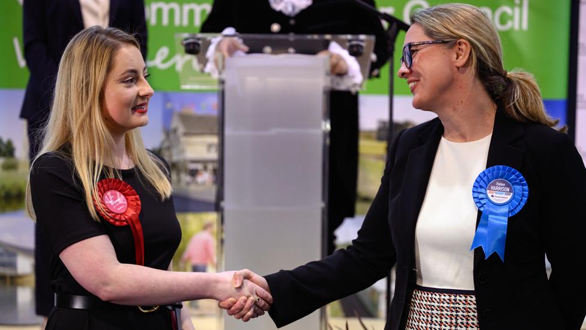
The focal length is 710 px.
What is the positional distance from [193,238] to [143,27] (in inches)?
65.4

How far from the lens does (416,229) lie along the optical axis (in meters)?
2.02

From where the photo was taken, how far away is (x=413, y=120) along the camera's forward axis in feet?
15.9

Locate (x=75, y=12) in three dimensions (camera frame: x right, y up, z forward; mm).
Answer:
(-1047, 731, 3408)

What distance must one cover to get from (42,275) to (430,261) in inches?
85.6

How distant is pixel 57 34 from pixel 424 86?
6.87 ft

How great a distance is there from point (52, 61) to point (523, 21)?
9.83ft

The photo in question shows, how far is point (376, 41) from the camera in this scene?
3.90 meters

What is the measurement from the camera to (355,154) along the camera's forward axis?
3.92 meters

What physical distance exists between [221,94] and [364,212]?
2284 millimetres

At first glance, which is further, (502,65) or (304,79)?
(304,79)

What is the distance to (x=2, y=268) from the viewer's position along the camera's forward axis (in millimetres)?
4754

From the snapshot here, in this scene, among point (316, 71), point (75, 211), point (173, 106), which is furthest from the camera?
point (173, 106)

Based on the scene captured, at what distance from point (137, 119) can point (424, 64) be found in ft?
2.83

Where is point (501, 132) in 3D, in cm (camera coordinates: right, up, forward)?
(58, 9, 199)

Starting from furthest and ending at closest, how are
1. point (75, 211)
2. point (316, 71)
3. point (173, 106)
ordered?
point (173, 106) > point (316, 71) > point (75, 211)

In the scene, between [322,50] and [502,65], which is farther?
[322,50]

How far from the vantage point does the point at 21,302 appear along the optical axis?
4770 millimetres

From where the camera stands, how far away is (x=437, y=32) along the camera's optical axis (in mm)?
2041

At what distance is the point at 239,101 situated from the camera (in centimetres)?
282

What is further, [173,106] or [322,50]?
[173,106]

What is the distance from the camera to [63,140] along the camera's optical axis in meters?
2.02

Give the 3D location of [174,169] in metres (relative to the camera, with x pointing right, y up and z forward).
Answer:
(-0.81, -0.03, 4.82)
